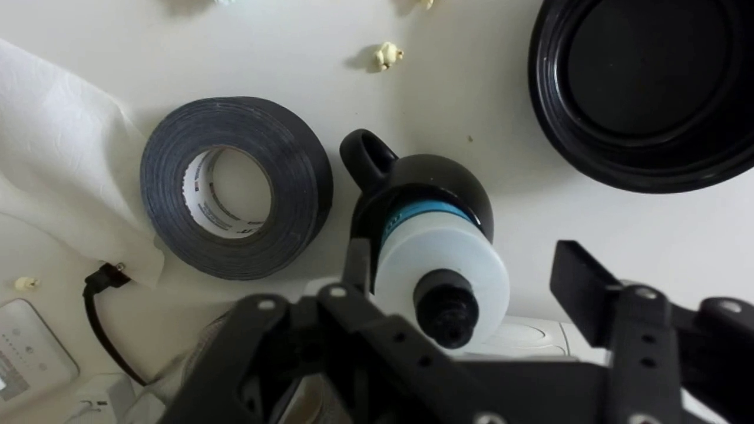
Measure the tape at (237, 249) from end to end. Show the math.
Real size ≈ 16.0 cm
Edge pixels: (141, 188), (332, 188)
Size in the image = 332 − 141 = 191 px
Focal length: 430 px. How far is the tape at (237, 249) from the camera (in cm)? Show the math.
Distance from the camera = focal length × real size / size in the image = 430 × 16.0 / 191 = 36.0 cm
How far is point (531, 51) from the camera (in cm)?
28.7
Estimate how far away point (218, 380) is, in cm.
8.6
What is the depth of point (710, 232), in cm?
35.1
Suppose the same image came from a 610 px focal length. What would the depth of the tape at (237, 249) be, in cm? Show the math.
Distance from the camera = focal length × real size / size in the image = 610 × 16.0 / 191 = 51.1 cm
